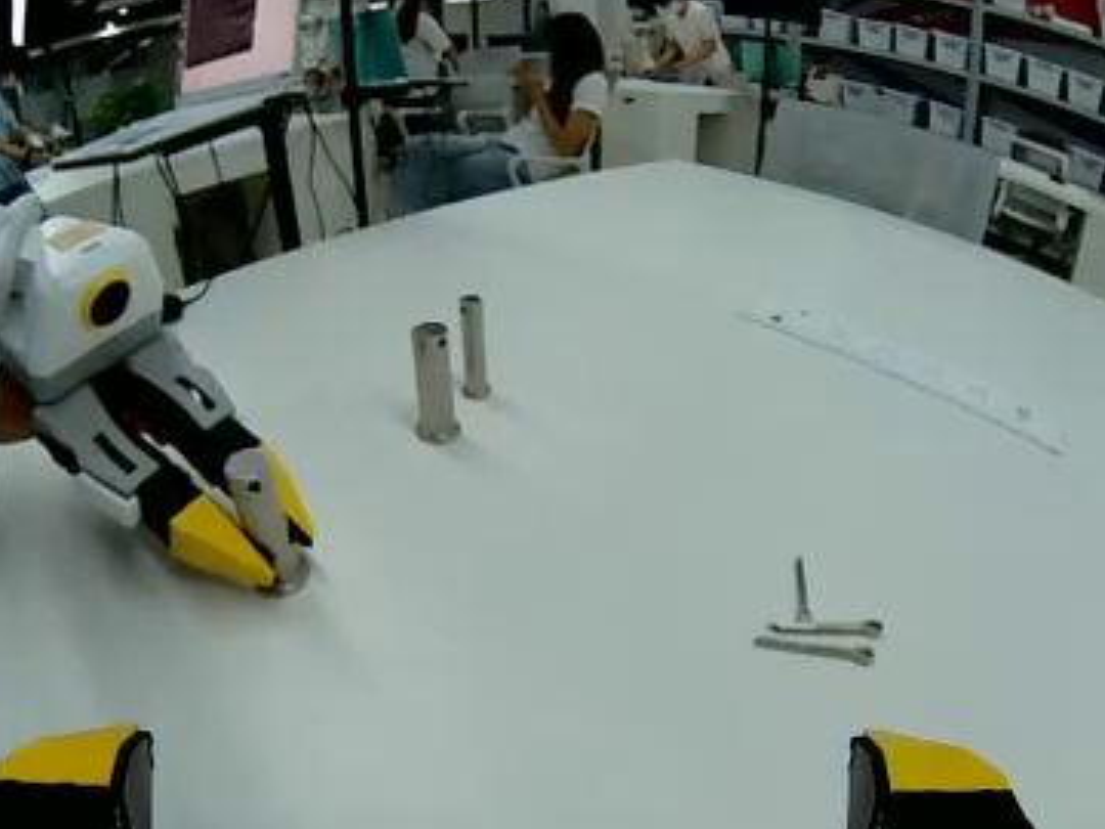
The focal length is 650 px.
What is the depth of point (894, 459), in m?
0.324
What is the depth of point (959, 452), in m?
0.324
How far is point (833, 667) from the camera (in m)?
0.219
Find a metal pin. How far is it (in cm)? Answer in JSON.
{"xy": [437, 425], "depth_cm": 35.7}
